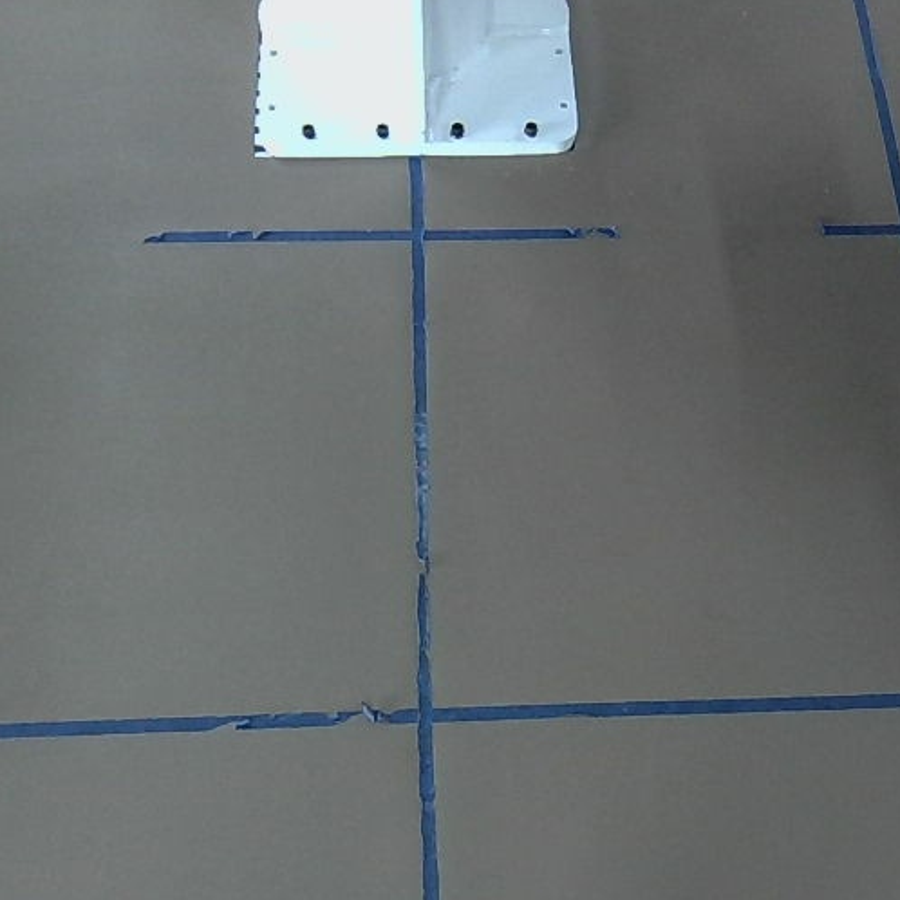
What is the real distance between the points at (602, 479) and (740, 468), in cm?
10.3
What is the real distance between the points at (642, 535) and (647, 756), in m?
0.164
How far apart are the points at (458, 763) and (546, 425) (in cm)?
26.8
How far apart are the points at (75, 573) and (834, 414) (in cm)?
56.9
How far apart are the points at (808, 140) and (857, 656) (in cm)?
46.7
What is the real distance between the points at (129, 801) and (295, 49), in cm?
64.3
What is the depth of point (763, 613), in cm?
88.1
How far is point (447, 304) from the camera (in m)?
0.969
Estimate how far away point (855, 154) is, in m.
1.057
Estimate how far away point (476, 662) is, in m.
0.851
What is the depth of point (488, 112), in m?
1.029
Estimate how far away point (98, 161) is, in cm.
101.4
